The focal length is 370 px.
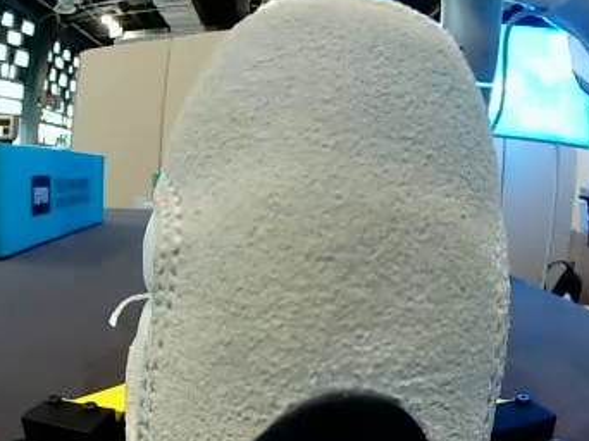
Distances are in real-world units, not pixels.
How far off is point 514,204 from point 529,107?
88.4 centimetres

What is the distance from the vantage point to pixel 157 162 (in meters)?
2.418

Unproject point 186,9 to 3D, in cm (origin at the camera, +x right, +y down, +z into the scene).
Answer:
(-205.9, -412.8, 600.7)

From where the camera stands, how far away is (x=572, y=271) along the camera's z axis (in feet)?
6.469

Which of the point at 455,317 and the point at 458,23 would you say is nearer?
the point at 455,317

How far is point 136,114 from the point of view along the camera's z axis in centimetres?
238.8

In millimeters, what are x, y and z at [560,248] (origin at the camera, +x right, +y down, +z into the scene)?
(1984, 178, 2183)

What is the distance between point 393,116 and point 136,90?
2752mm

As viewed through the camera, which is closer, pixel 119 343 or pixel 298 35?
pixel 298 35

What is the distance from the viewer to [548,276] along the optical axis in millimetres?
2146

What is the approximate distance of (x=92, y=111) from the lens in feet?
7.822

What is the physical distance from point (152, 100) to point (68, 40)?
6886 millimetres

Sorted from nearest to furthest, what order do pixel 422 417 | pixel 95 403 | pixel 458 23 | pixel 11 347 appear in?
pixel 422 417
pixel 95 403
pixel 11 347
pixel 458 23

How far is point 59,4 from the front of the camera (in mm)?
5467

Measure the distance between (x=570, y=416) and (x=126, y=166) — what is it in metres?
2.727

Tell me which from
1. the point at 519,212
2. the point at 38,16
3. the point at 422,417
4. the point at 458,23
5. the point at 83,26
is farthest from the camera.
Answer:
the point at 83,26

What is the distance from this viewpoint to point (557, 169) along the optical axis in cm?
163.6

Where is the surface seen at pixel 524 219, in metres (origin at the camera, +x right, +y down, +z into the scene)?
(1.639, -0.029, 2.230)

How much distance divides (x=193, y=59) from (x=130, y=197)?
1090 millimetres

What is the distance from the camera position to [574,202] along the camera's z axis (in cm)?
224.9

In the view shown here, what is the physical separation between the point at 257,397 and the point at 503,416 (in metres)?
0.061

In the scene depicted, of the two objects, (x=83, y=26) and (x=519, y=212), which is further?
(x=83, y=26)

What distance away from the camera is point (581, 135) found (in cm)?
137.5
